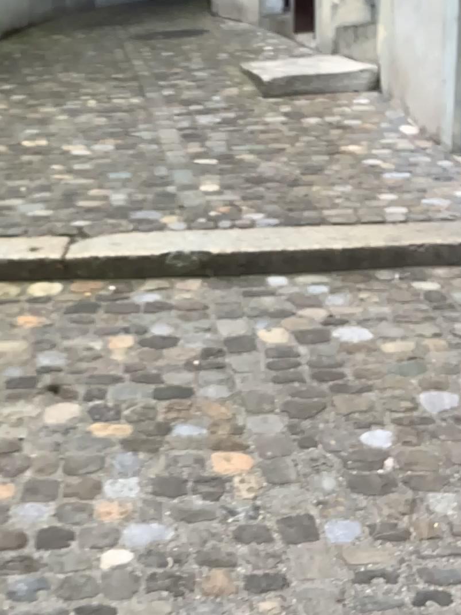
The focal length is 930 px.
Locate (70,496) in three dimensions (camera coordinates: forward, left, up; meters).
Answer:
(2.13, 0.37, -0.44)

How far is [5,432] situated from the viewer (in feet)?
7.70

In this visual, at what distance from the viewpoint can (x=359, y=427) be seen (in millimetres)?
2402

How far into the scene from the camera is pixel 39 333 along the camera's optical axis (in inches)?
111

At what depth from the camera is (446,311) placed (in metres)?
2.97

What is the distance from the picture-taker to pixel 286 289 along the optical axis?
312 centimetres

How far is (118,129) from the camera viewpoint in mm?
4724

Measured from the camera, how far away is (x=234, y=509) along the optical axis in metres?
2.12

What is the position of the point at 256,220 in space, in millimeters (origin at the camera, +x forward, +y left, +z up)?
(3517, -96, 329)

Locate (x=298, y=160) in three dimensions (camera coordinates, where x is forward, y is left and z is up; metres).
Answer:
(4.25, -0.31, 0.67)

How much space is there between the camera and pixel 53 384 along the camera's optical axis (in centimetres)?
255

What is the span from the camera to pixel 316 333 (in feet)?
9.35

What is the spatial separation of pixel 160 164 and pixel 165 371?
1.77 metres
